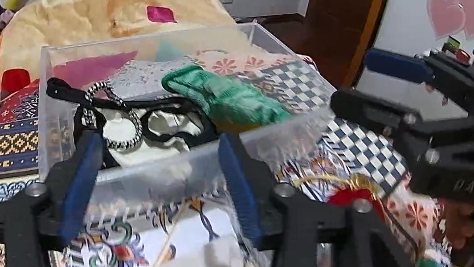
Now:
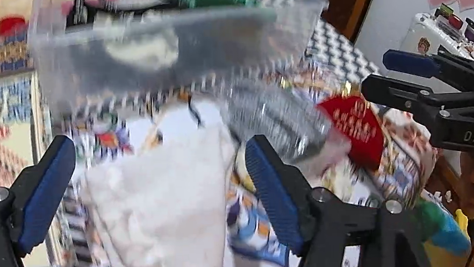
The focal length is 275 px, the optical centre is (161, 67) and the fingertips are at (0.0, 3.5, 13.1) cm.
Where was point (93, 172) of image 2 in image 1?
out of view
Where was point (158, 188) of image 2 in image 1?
out of view
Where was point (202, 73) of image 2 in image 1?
[214, 180]
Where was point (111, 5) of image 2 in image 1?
[120, 102]
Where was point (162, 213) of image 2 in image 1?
out of view
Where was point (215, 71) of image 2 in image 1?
[227, 178]
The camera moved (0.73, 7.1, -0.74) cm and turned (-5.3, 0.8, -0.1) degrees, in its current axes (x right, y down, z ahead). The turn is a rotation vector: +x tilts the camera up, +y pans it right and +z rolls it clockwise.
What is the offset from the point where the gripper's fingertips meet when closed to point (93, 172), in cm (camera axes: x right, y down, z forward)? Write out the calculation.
In image 1: out of view, so can't triangulate
Depth ≈ 15.4 cm
Right of the camera ≈ -4.1 cm
Down from the camera ≈ 6.3 cm
Offset = (right, down, depth) − fingertips = (-4.1, 6.3, 15.4) − (0.0, 3.5, 13.1) = (-4.1, 2.8, 2.3) cm
If I closed now, would that point be between the fingertips? no
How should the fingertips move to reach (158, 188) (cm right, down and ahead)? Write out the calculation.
In image 1: out of view, so can't triangulate
Depth ≈ 14.7 cm
Right of the camera ≈ -0.2 cm
Down from the camera ≈ 6.9 cm
Offset = (right, down, depth) − fingertips = (-0.2, 6.9, 14.7) − (0.0, 3.5, 13.1) = (-0.2, 3.4, 1.6) cm
If I closed now, would that point be between the fingertips? no
